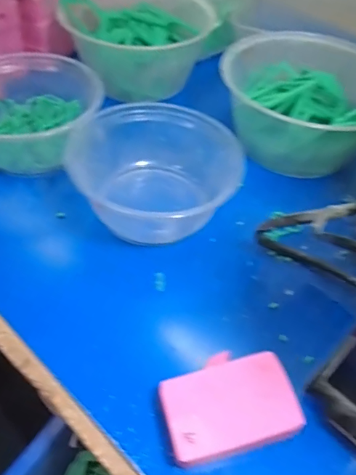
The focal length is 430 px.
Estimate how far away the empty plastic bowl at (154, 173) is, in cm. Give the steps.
Opposite edges: (63, 163), (245, 163)
Actual size ≈ 15.7 cm
Size in the image = 245 − 63 = 182 px
Depth = focal length × actual size ÷ size in the image = 430 × 15.7 ÷ 182 = 37.1 cm
